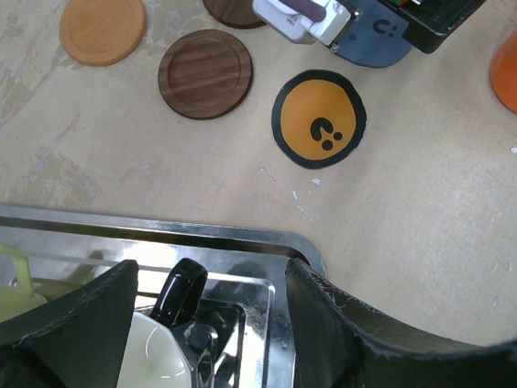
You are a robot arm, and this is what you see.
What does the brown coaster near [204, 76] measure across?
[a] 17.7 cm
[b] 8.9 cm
[b] 8.9 cm
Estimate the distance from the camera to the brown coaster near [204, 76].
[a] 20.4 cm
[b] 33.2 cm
[b] 33.2 cm
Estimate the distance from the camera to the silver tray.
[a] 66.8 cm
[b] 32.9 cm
[b] 32.9 cm
